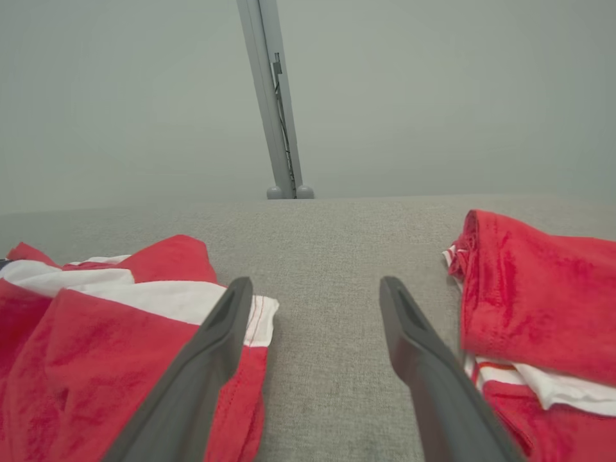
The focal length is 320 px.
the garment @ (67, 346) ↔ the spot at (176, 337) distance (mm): 54
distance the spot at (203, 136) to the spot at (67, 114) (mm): 338
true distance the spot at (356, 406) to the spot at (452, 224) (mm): 220
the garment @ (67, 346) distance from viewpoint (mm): 156
